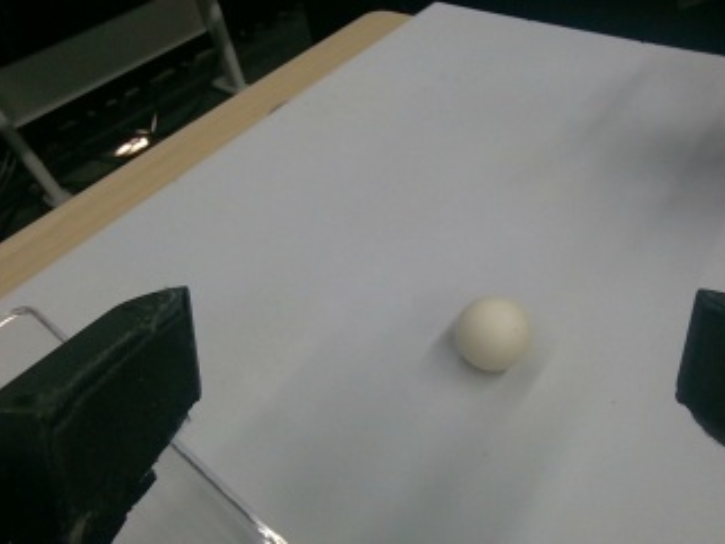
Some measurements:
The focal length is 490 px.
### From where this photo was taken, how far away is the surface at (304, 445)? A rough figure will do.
10 inches

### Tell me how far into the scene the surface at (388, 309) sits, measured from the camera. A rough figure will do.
12 inches

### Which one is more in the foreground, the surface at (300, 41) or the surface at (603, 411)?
the surface at (603, 411)

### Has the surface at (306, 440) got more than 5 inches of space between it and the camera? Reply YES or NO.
YES

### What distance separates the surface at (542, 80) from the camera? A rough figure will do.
18 inches

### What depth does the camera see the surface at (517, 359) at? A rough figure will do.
10 inches

